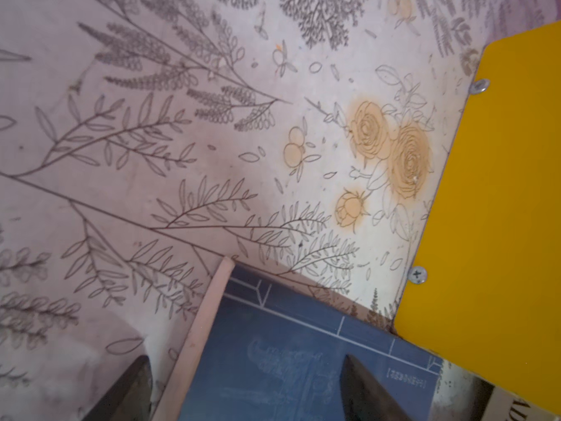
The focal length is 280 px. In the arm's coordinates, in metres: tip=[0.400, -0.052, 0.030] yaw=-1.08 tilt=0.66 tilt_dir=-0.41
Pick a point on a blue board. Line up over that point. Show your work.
Blue board: pixel (264, 396)
Spot straight below the gripper: (233, 358)
Gap right in the picture ≈ 0.013 m
Gap up in the picture ≈ -0.018 m
Picture right, in the arm's axes = (cos(yaw), sin(yaw)) = (cos(-1.08), sin(-1.08)) = (0.471, -0.882)
Picture up, in the arm's axes = (-sin(yaw), cos(yaw)) = (0.882, 0.471)
Move = gap right · picture right + gap up · picture up = 0.013 · (0.471, -0.882) + (-0.018) · (0.882, 0.471) = (-0.010, -0.020) m
Goal = tip + move = (0.400, -0.052) + (-0.010, -0.020) = (0.390, -0.072) m
Length of the move = √((-0.010)² + (-0.020)²) = 0.022 m
Lined up before the move (within 0.02 m)? 0.022 ≥ 0.02, so no
